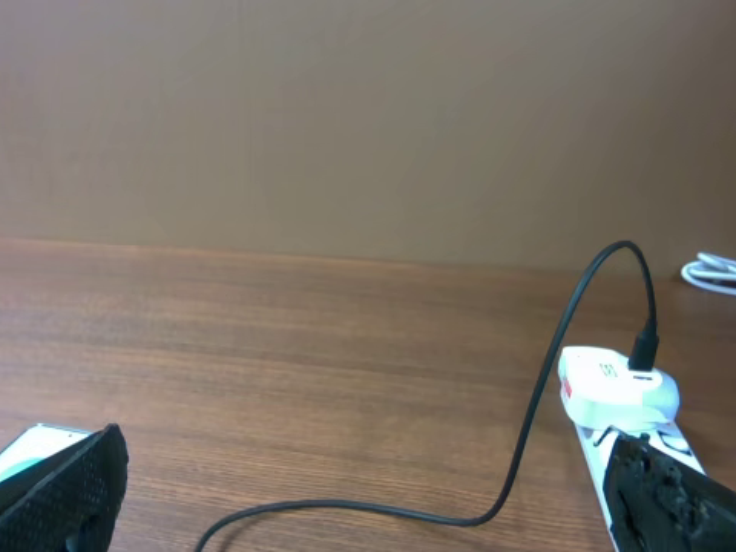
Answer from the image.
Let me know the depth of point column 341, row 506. The depth is 30.6cm.
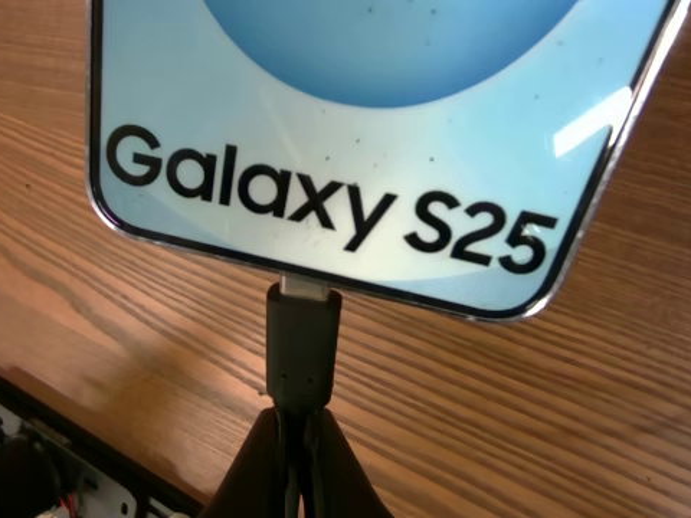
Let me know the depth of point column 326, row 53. The depth is 6.3cm.
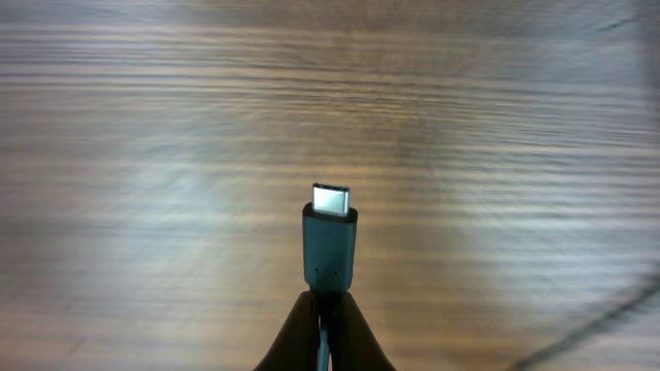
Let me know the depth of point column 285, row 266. The depth is 15.1cm.
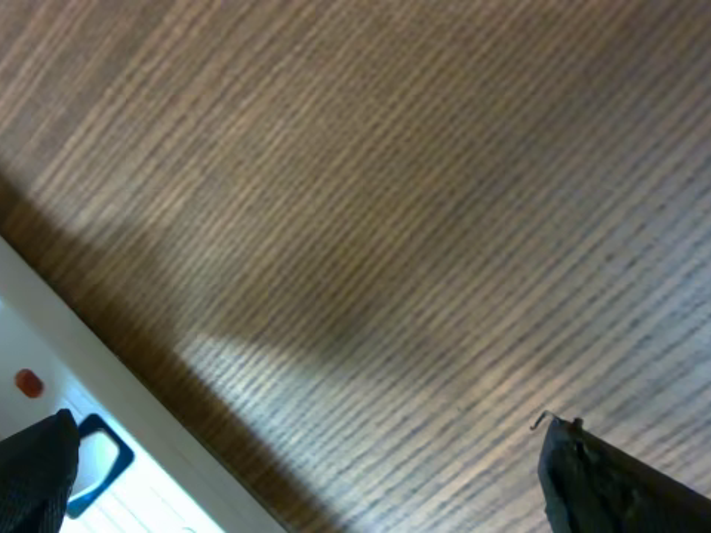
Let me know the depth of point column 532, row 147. The depth is 11.1cm.
